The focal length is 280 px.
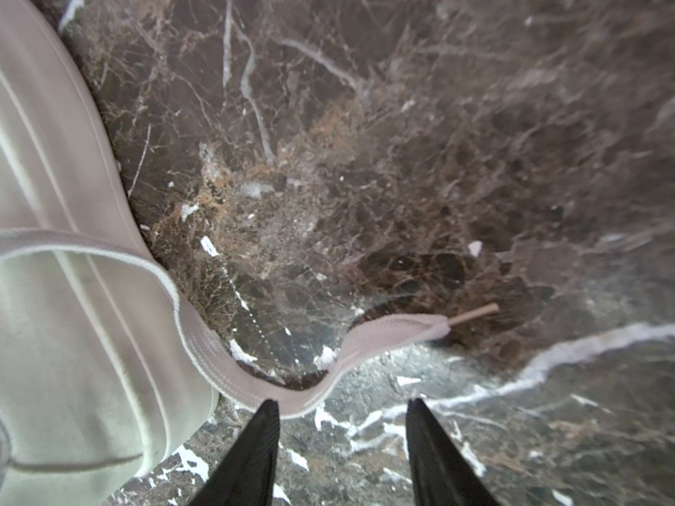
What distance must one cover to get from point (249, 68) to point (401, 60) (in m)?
0.060

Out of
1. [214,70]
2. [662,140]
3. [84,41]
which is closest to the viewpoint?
[662,140]

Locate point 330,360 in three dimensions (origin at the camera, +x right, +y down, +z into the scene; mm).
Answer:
(-3, 48, 134)

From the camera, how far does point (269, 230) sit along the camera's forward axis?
0.420ft

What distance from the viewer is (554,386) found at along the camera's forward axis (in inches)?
3.91

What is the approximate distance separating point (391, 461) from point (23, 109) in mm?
220

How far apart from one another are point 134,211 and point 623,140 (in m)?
0.208

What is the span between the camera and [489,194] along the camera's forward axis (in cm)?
9.2

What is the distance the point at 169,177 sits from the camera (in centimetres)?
14.3

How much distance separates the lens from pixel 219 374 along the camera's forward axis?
14.9 centimetres

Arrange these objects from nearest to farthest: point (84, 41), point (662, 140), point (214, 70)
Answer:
point (662, 140) → point (214, 70) → point (84, 41)

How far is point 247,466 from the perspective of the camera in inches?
2.60

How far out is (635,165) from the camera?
0.077 metres

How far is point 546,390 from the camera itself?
10.1 cm

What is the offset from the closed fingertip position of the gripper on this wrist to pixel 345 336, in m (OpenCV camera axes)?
(0.003, -0.016, 0.032)

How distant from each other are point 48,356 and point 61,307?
0.71 inches

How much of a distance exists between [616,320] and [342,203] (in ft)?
0.318

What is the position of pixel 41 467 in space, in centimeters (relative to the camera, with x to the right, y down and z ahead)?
(-11.1, 7.5, 10.8)

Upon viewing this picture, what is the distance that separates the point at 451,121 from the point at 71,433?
18.0 centimetres

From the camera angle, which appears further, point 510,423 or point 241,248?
point 241,248

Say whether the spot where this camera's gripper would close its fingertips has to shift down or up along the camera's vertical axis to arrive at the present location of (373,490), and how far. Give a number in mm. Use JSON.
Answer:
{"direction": "down", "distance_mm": 64}

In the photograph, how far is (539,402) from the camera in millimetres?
103

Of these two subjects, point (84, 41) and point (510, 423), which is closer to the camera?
point (510, 423)

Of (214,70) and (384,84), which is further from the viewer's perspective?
(214,70)

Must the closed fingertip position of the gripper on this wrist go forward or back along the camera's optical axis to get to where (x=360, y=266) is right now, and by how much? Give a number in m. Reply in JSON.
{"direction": "forward", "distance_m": 0.022}

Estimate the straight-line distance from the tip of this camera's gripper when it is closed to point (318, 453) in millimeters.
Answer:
79

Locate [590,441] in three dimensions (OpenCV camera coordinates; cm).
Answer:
(9.1, 6.3, 9.9)
